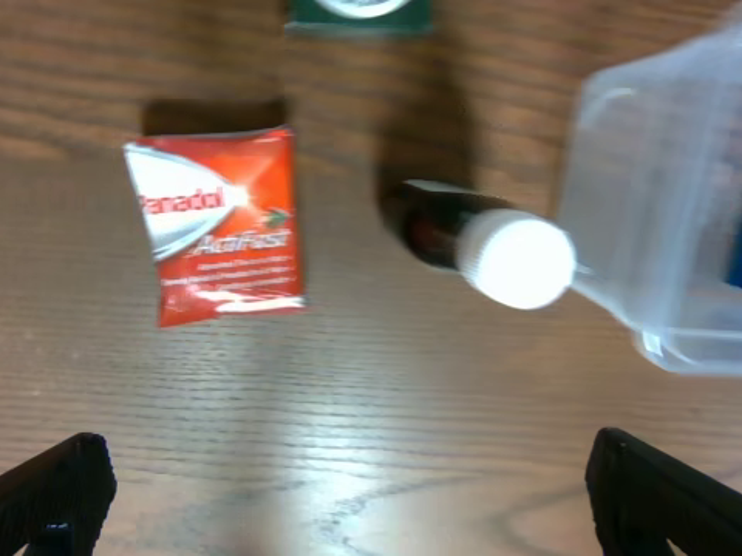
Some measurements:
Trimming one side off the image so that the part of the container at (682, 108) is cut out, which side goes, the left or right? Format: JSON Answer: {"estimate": "right"}
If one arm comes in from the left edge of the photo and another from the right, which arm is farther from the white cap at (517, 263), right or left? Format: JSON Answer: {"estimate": "left"}
